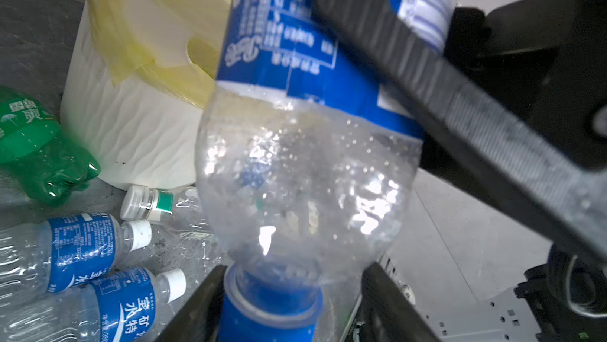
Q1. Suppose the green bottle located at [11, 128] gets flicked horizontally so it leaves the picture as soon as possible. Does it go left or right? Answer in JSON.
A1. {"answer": "left"}

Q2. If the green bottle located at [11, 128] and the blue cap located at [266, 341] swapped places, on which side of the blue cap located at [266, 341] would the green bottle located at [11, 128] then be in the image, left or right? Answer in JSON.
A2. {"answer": "right"}

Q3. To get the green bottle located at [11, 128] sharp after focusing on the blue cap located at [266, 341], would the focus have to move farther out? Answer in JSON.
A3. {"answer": "yes"}

